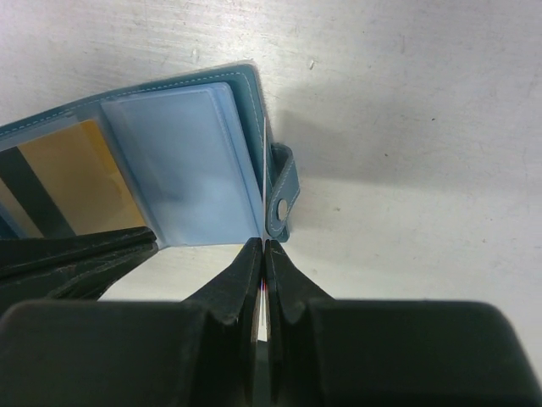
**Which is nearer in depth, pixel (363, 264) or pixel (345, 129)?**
Pixel (345, 129).

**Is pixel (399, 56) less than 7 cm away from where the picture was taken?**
No.

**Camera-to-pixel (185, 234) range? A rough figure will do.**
Approximately 21 cm.

